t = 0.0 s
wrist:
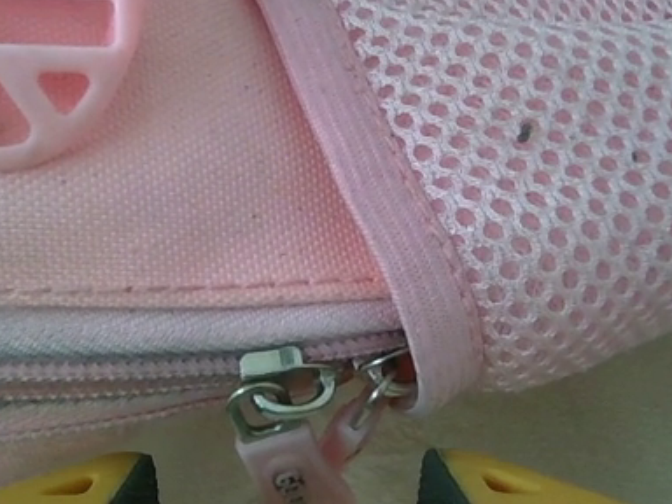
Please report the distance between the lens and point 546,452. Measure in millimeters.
176 mm

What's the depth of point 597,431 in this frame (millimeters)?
177 mm

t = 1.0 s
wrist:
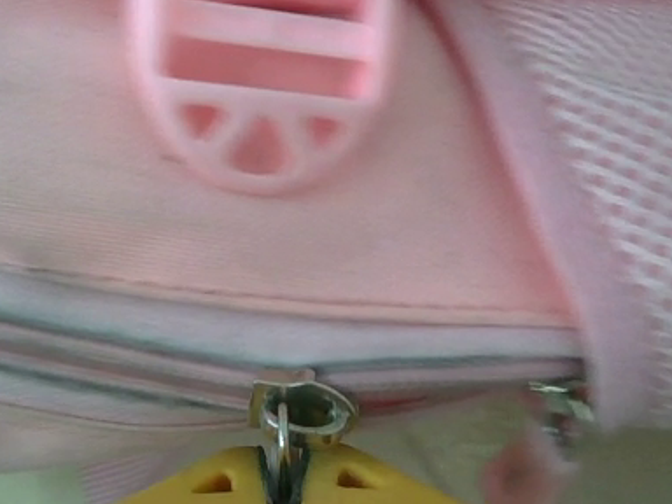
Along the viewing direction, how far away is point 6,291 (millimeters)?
80 mm

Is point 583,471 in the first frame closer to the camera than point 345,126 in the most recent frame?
No

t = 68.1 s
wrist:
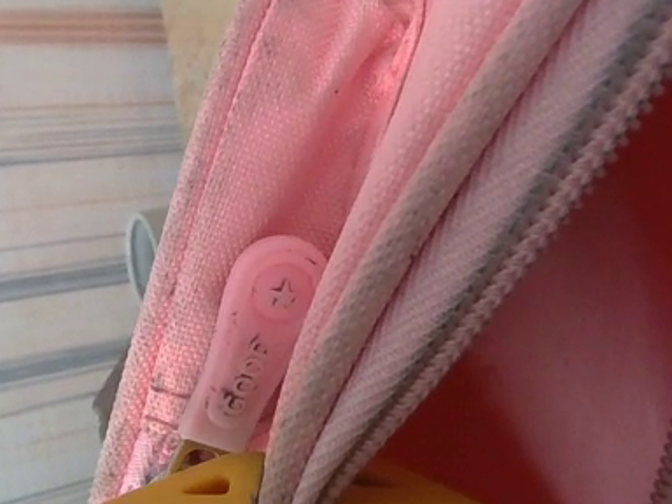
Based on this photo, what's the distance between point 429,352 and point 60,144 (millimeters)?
594 mm

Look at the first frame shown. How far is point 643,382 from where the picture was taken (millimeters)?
180 mm

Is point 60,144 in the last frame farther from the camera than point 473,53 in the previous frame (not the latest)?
Yes

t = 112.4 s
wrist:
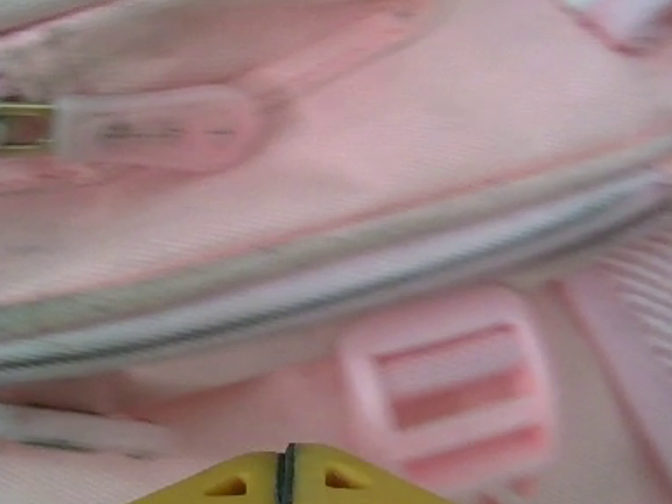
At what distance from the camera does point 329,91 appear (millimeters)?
114 mm

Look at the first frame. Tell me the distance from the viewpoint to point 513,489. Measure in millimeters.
82 mm

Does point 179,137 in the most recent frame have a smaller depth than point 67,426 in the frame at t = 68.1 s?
Yes

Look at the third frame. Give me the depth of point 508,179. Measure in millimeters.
62 mm

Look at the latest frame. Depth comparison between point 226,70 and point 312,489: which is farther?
Point 226,70

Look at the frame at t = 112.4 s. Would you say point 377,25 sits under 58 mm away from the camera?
No

